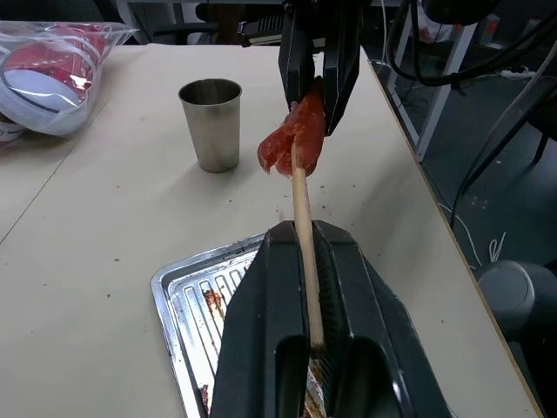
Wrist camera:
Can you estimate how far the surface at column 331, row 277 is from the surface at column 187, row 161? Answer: Approx. 13.8in.
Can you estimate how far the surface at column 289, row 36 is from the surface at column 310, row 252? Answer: Approx. 5.7in.
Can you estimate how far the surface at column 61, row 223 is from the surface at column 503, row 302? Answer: Approx. 18.5in.
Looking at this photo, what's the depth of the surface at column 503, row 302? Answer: Approx. 14.6in.
